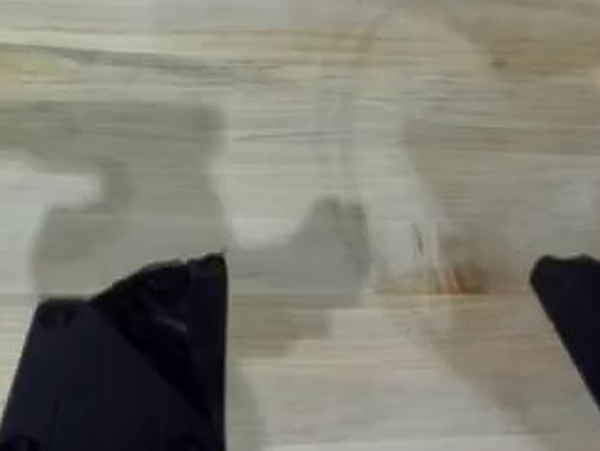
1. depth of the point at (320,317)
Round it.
~42 cm.
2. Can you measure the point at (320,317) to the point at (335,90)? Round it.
~14 cm.
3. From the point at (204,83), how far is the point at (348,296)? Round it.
~16 cm.
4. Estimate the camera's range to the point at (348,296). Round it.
~42 cm.
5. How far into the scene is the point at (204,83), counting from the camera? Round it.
~39 cm.
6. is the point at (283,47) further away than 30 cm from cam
Yes.
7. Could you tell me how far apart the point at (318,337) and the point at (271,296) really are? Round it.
~4 cm.
